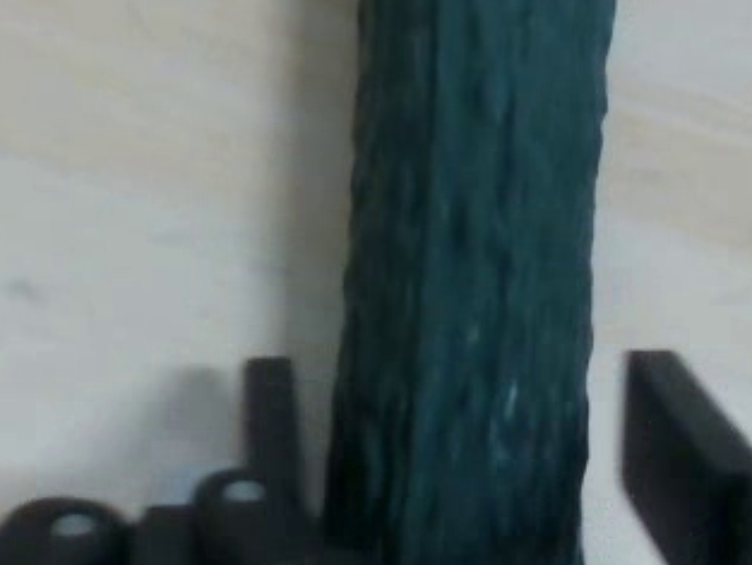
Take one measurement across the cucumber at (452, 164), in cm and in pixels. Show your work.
Physical span ≈ 3.1 cm
Endpoints: (355, 158), (597, 174)
Span in pixels = √((597 - 355)² + (174 - 158)²) = 243 px
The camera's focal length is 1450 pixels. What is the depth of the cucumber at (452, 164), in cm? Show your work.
Distance = focal length · physical span / span in pixels = 1450 · 3.1 / 243 = 18.5 cm
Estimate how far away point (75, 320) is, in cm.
20.5
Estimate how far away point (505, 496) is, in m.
0.174
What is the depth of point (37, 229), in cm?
20.7
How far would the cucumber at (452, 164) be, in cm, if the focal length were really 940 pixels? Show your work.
Distance = focal length · physical span / span in pixels = 940 · 3.1 / 243 = 12.0 cm
